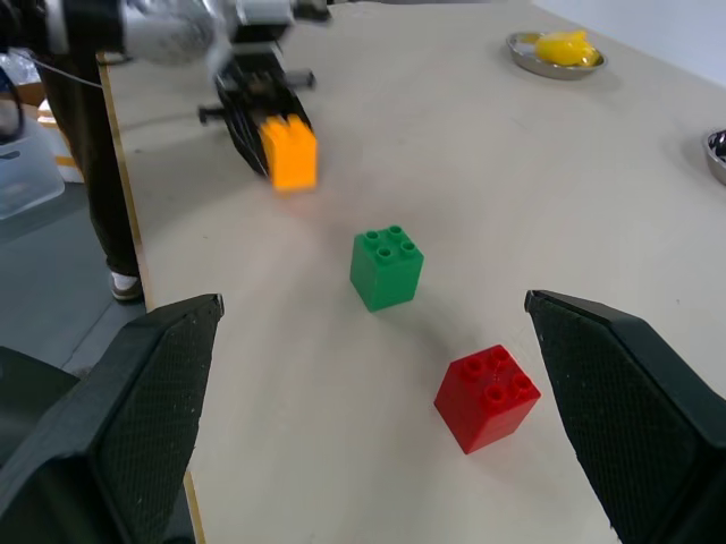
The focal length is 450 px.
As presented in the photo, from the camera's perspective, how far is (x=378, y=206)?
1.150 ft

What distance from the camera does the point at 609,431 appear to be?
73 mm

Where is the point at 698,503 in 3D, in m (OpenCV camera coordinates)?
(0.045, 0.031, 0.058)

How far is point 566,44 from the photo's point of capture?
22.47 inches

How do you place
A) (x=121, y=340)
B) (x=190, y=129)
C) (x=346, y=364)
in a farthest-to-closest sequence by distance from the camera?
1. (x=190, y=129)
2. (x=346, y=364)
3. (x=121, y=340)

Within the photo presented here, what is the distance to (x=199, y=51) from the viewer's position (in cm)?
35.6

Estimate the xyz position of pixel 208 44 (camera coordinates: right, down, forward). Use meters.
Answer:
(-0.117, -0.179, 0.354)

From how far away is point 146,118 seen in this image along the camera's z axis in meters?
0.412

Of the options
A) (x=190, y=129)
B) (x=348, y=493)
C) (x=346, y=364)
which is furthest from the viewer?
(x=190, y=129)

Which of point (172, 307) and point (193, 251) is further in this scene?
point (193, 251)

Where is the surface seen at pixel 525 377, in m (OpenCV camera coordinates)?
(0.077, 0.049, 0.203)

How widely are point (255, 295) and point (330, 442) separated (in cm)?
10.4

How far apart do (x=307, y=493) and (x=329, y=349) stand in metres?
0.078

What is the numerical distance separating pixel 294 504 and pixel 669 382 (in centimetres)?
17.0

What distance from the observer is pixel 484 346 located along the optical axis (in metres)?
0.264

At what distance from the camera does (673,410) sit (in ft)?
0.199

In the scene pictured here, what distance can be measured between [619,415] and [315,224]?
0.272m

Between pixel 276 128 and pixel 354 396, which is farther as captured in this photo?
pixel 276 128

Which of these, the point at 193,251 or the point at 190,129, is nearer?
the point at 193,251

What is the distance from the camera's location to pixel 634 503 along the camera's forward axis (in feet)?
0.221

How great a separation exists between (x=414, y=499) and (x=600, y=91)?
0.581m

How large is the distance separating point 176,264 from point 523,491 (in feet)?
0.770

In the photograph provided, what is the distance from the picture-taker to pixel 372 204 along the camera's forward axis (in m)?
0.352
